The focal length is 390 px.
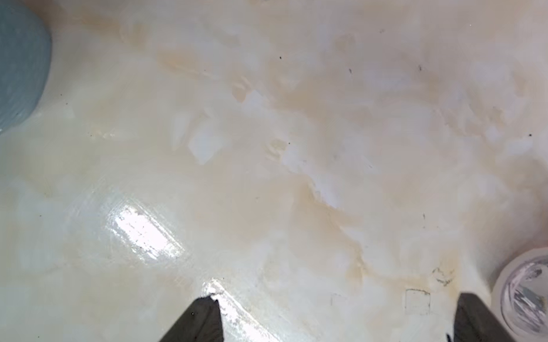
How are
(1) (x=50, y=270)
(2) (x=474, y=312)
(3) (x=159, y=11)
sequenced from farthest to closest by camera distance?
(1) (x=50, y=270)
(3) (x=159, y=11)
(2) (x=474, y=312)

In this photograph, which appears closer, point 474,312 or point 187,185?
point 474,312

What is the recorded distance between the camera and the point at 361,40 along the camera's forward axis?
0.536 feet

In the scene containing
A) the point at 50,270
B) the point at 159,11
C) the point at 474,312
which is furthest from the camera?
the point at 50,270

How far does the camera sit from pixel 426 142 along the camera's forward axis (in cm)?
17.0

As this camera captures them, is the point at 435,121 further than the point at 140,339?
No

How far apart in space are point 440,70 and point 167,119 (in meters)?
0.121

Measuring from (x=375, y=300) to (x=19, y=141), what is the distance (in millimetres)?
163

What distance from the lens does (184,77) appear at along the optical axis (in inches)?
6.67

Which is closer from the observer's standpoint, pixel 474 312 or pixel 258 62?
pixel 474 312

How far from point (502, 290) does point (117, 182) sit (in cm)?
17.2

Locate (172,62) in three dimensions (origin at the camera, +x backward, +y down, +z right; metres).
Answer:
(-0.168, -0.044, -0.042)

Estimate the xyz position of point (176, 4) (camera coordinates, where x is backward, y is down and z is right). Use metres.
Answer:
(-0.164, -0.066, -0.041)

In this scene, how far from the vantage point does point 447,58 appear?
0.163m

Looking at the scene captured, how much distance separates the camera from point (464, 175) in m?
0.172

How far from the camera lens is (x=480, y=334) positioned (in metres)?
0.080

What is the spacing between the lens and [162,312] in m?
0.188

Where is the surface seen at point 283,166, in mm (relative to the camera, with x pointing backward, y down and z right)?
(-174, -3, 5)

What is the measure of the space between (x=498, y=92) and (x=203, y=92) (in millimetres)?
132

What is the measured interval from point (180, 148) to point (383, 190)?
9.0 centimetres

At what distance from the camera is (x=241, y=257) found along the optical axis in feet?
0.597

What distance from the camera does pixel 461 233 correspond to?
17.7 cm

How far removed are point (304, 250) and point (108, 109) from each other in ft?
0.328
